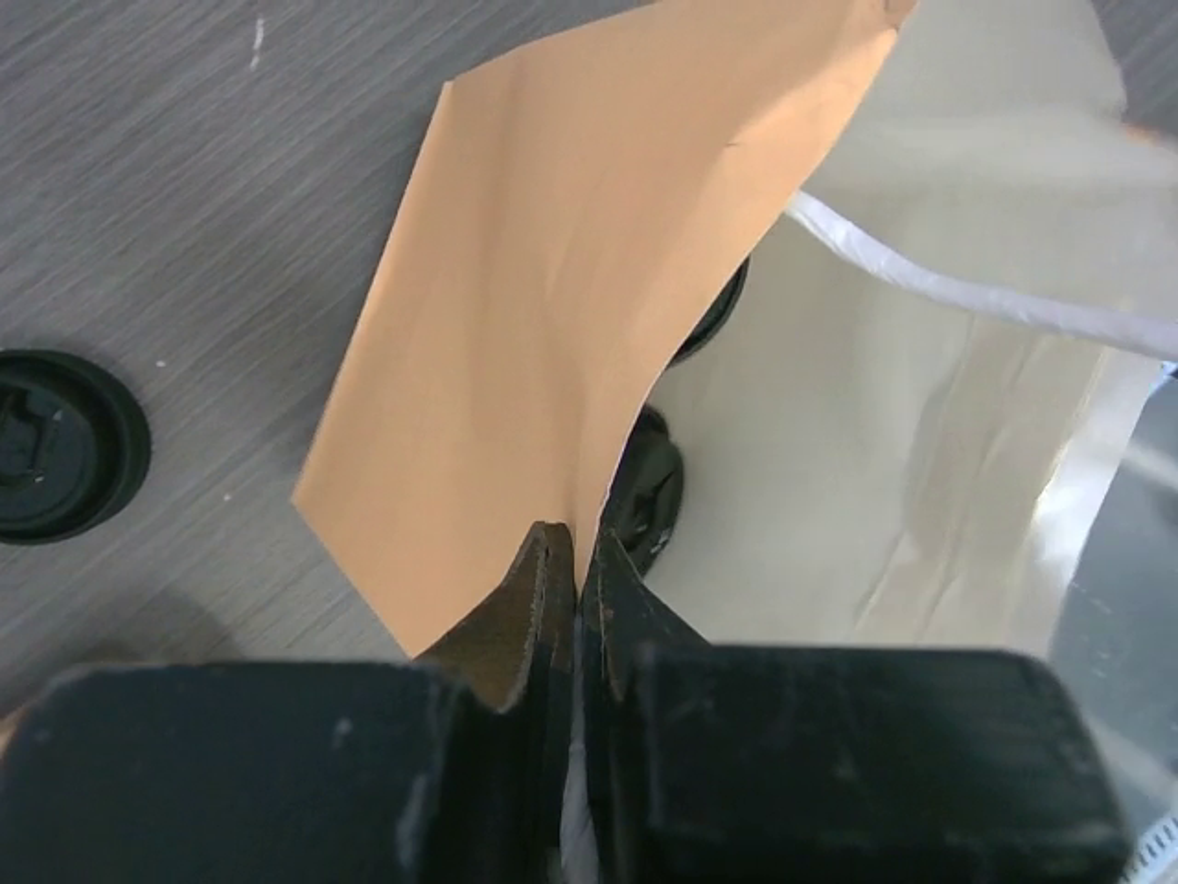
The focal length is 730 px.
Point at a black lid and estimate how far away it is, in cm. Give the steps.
Pixel: (76, 437)
Edges: (75, 358), (75, 535)
Span in pixels = 535 − 358 = 177 px
Real span ≈ 8.2 cm
Depth = focal length × real span / span in pixels = 730 × 8.2 / 177 = 33.8 cm
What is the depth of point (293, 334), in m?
0.365
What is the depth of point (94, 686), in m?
0.033
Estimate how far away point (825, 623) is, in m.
0.412
